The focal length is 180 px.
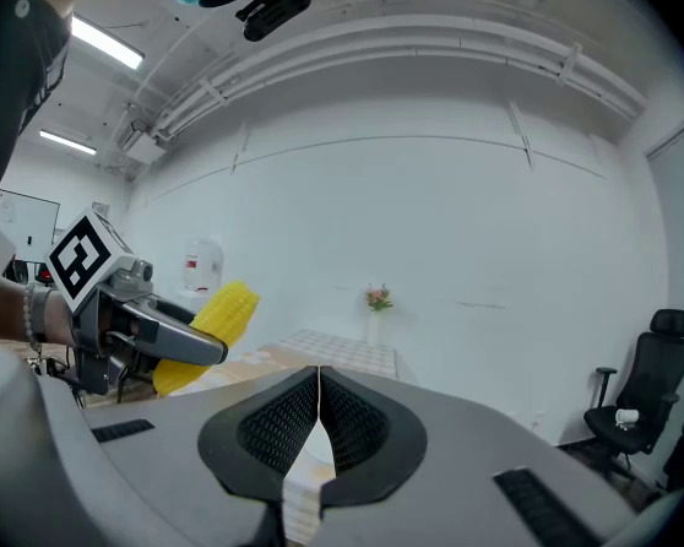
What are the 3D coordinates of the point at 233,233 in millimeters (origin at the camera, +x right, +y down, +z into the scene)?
(-911, -339, 1386)

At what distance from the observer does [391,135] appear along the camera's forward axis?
3.574 feet

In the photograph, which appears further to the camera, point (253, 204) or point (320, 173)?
point (253, 204)

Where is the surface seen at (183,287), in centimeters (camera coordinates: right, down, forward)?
(-165.9, 15.2, 154.3)

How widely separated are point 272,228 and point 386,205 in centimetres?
80.9

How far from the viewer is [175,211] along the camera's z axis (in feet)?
5.642

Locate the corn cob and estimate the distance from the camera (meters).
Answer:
(207, 329), 0.146 meters

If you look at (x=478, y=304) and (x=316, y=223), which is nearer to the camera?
(x=478, y=304)

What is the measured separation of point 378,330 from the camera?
3.282 ft

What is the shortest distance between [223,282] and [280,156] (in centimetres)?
116.4

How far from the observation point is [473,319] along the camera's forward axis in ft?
2.945

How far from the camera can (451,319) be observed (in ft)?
3.067

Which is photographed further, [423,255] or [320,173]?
[320,173]

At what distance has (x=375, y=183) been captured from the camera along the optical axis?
109.9 centimetres

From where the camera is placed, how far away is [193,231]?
1563 millimetres

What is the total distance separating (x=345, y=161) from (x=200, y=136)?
231.2 centimetres

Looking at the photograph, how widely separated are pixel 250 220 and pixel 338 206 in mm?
736

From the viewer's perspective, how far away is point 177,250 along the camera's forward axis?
1.628 m
